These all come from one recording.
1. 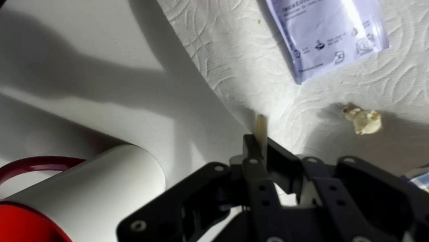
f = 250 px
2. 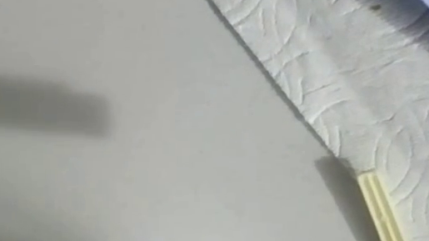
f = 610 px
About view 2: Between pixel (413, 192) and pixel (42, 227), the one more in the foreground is pixel (413, 192).
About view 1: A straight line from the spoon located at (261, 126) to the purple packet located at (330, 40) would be 7.7 centimetres long.
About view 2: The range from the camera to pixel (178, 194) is 31.2 centimetres.
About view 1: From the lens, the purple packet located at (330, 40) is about 17.2 centimetres away.
